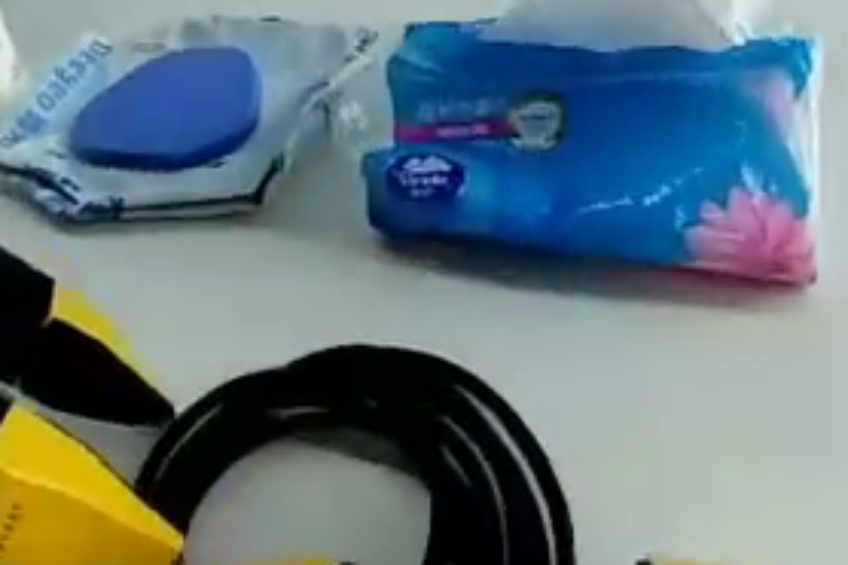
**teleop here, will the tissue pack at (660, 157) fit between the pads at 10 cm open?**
yes

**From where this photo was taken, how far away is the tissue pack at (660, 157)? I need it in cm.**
17.2 cm, roughly.

